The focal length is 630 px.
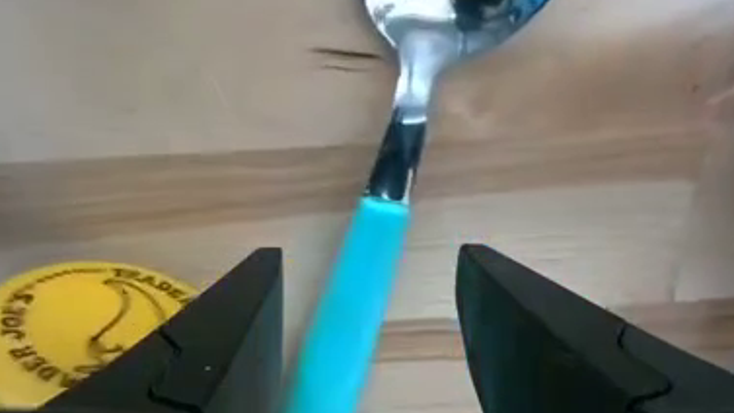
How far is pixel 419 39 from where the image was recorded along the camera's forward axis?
120 millimetres

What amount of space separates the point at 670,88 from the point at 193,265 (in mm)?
109

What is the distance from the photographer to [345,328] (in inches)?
5.32

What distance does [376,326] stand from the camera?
0.138 m

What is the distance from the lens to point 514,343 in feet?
0.280

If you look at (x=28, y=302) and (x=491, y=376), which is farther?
(x=28, y=302)

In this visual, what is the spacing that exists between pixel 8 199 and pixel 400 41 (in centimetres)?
8.8

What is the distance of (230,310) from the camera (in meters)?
0.080

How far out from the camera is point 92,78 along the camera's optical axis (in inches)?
4.79

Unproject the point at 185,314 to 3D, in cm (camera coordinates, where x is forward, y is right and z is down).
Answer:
(7.9, -2.3, 1.4)

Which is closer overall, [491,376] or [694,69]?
[491,376]

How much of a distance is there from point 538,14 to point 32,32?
0.099 m

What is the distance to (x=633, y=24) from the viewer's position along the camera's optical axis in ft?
0.423

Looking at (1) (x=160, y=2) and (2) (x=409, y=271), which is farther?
(2) (x=409, y=271)

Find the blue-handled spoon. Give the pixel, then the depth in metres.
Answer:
(427,80), 0.124 metres

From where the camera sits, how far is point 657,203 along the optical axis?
0.482 ft

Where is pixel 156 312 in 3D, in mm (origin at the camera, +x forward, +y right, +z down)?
(122, -41, 21)

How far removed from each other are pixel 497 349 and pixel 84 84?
9.2 cm
